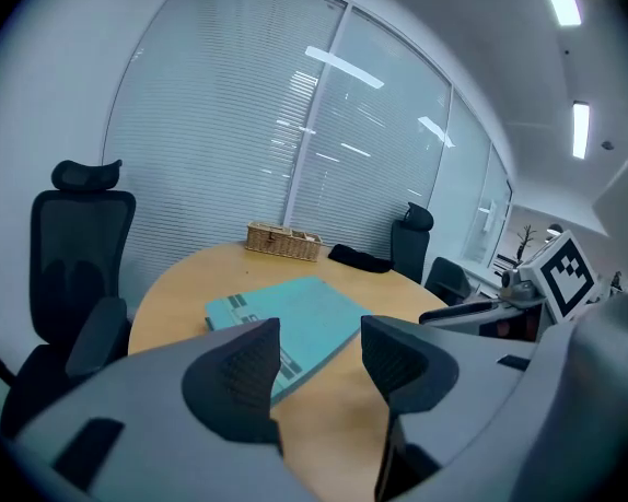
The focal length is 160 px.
Which is the more distant of the teal book at pixel <286, 320> and the spot at pixel <195, 308>? the spot at pixel <195, 308>
quick q: the spot at pixel <334, 217> under 50cm from the cam? Answer yes or no. no
Quick one: depth of the spot at pixel <329, 136> in centimetres? 73.2cm
Can you tell me which is farther away, the spot at pixel <267, 183> or the spot at pixel <427, 189>? the spot at pixel <427, 189>
depth from camera for the spot at pixel <179, 312>
Give it in centimetres. 26.3cm
If I'm looking through this camera, how far away is the spot at pixel <183, 231> in centimetres? 69.0cm
If you stretched a string from the spot at pixel <334, 217> straight to the teal book at pixel <286, 320>, how long would it be in centimetres? 76.9cm
